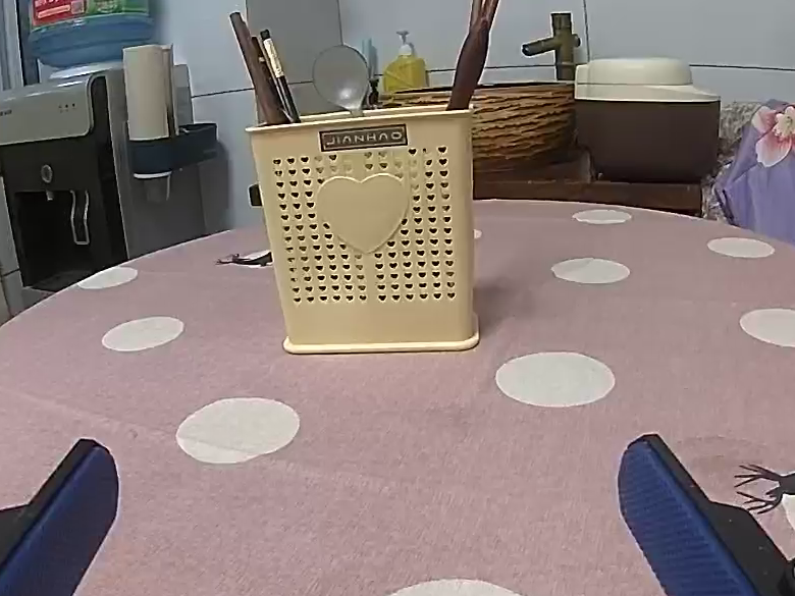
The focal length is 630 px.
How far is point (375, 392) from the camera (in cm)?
36.7
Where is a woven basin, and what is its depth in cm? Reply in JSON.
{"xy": [521, 123], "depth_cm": 100.2}
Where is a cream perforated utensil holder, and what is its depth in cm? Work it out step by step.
Location: (368, 198)
Opposite edges: (359, 114), (367, 350)
Size in pixels = √((367 - 359)² + (350 - 114)²) = 236 px
Actual size ≈ 15.6 cm
Depth = focal length × actual size / size in pixels = 630 × 15.6 / 236 = 41.6 cm
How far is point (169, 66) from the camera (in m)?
1.019
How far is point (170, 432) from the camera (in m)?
0.338
